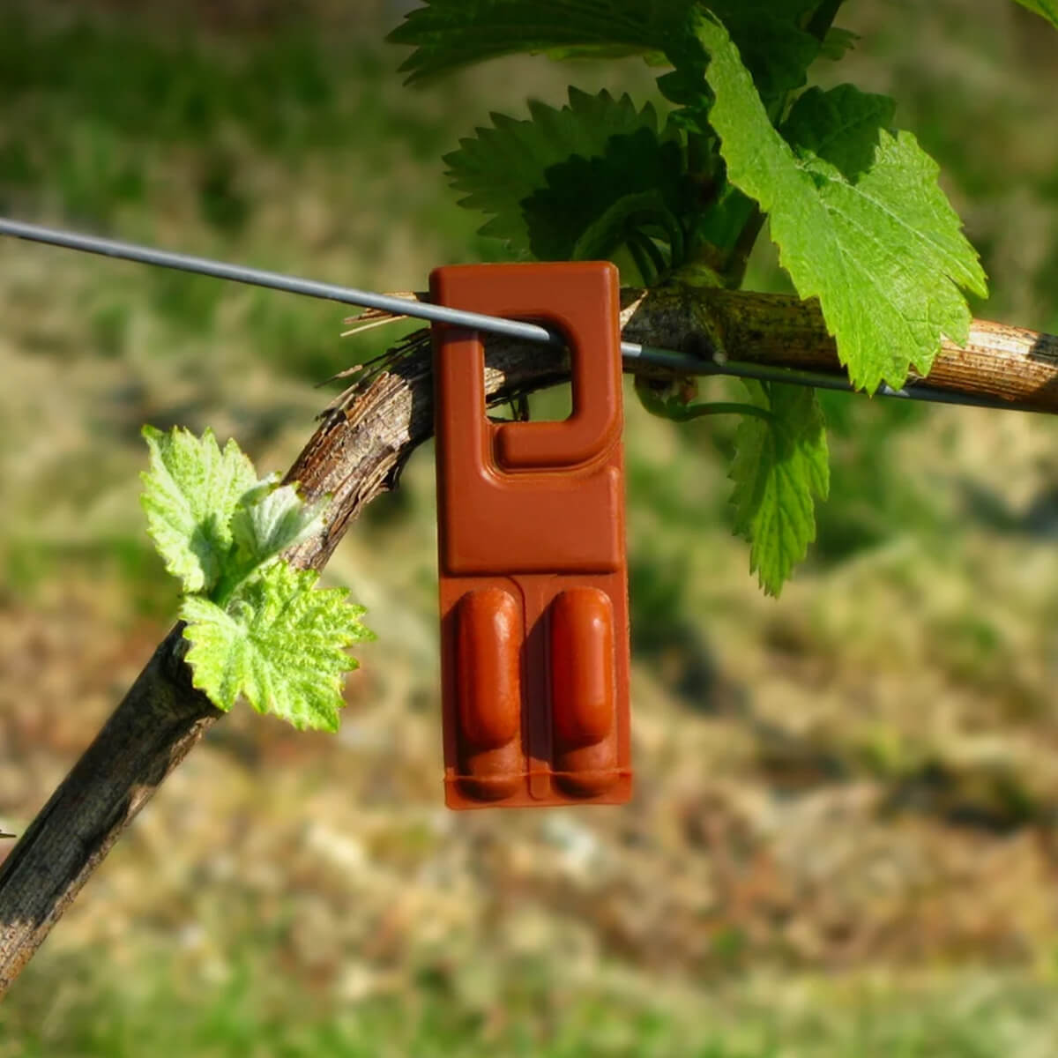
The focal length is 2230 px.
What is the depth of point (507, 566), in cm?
36.6
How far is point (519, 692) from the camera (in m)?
0.367
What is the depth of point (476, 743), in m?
0.365
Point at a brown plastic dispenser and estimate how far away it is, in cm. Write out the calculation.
Location: (531, 554)
Edge pixels: (527, 265), (535, 803)
Apparent size = √((535 − 527)² + (803 − 265)²) = 538 px
Real size ≈ 8.8 cm
Distance = focal length × real size ÷ apparent size = 2230 × 8.8 ÷ 538 = 36.5 cm
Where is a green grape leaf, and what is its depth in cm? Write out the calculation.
Location: (851, 227)
Edge pixels: (698, 27), (940, 342)
Apparent size = √((940 − 698)² + (342 − 27)²) = 397 px
Real size ≈ 6.7 cm
Distance = focal length × real size ÷ apparent size = 2230 × 6.7 ÷ 397 = 37.6 cm
